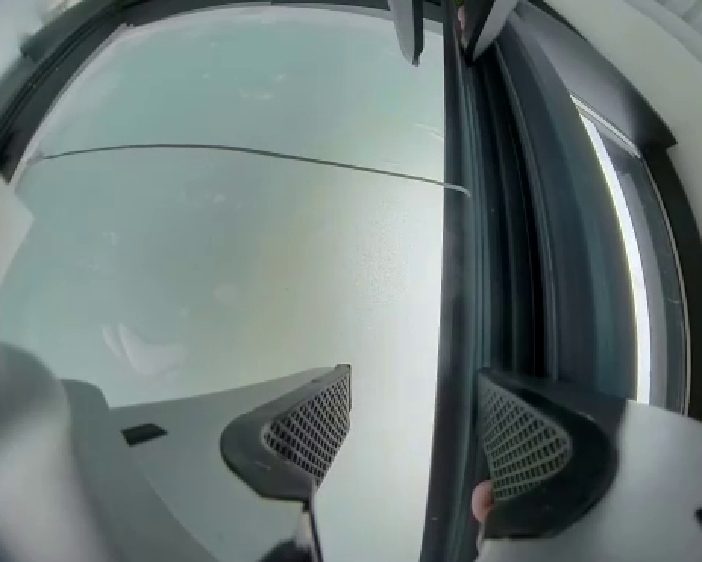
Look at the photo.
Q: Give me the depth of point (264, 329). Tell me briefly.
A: From the lens, point (264, 329) is about 16.3 cm away.
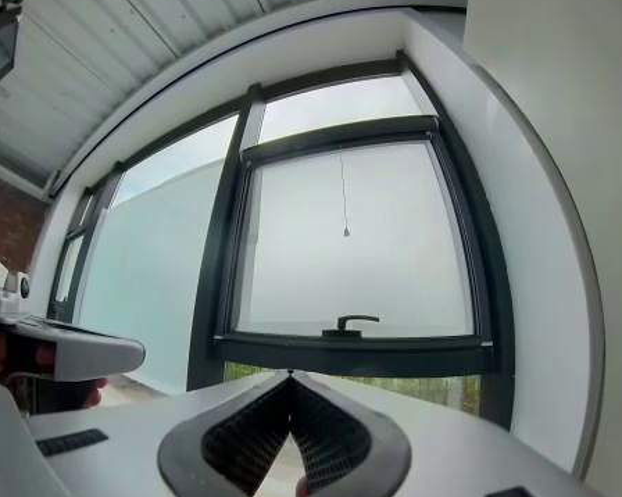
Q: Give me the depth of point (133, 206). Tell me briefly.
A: From the lens, point (133, 206) is about 124.7 cm away.
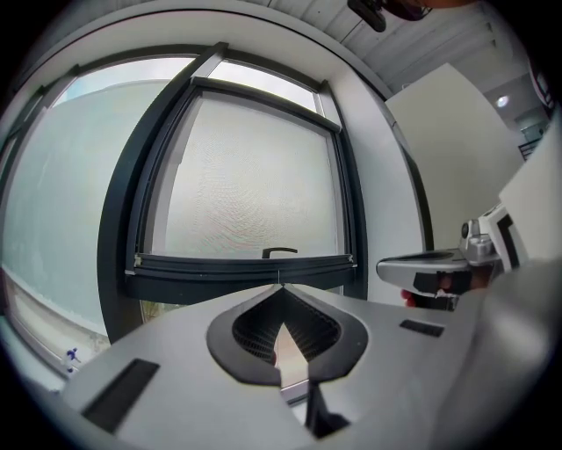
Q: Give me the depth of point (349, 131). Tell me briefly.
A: From the lens, point (349, 131) is about 66.5 cm away.
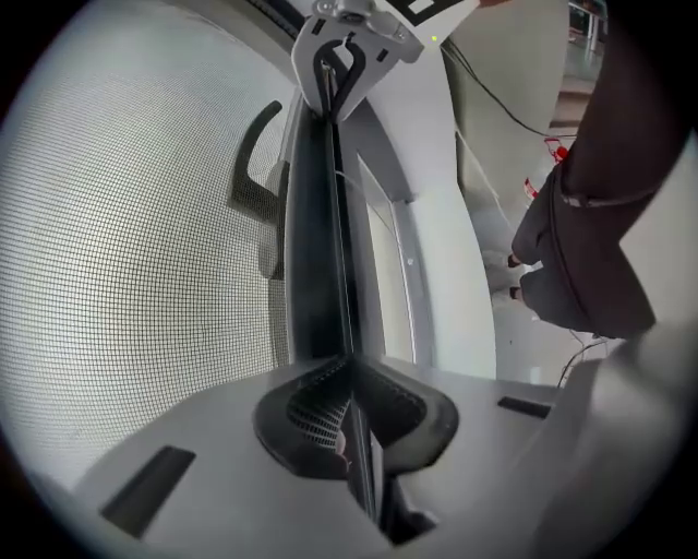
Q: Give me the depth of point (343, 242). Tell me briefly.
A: From the lens, point (343, 242) is about 12.9 cm away.
